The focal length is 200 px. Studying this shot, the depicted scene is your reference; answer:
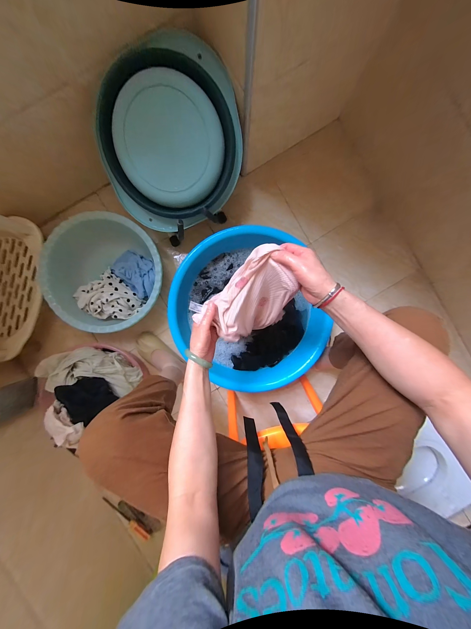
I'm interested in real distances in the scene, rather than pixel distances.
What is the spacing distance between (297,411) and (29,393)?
945 millimetres

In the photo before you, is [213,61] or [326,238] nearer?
[213,61]

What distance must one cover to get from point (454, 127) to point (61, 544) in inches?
61.43

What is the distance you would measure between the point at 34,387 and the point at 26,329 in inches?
7.86

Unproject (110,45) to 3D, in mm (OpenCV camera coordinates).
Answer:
(-278, -597, 447)

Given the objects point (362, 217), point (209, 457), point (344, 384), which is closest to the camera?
point (209, 457)

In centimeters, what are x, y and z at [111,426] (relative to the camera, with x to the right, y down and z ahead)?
(-19.6, 17.7, 31.8)

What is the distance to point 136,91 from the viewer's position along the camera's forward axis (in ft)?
1.481

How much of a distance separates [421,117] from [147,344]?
1.062m

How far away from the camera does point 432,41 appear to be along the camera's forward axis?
18.22 inches

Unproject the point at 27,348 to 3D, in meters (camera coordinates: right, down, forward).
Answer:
(-0.760, 0.124, 0.734)

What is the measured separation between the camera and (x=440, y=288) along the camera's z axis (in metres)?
0.717

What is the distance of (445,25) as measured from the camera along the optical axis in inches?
17.27

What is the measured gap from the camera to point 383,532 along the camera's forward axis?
0.201m

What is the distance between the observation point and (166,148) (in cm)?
50.3

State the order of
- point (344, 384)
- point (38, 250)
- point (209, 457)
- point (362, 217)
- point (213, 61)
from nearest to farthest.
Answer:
point (209, 457) → point (344, 384) → point (213, 61) → point (38, 250) → point (362, 217)

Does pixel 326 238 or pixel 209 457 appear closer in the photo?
pixel 209 457

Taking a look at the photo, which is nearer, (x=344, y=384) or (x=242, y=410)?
(x=344, y=384)

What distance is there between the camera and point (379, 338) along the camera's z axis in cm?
29.4

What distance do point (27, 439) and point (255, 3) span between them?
47.45 inches

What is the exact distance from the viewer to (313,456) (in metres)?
0.408

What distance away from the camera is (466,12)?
16.21 inches

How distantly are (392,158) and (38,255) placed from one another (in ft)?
3.861
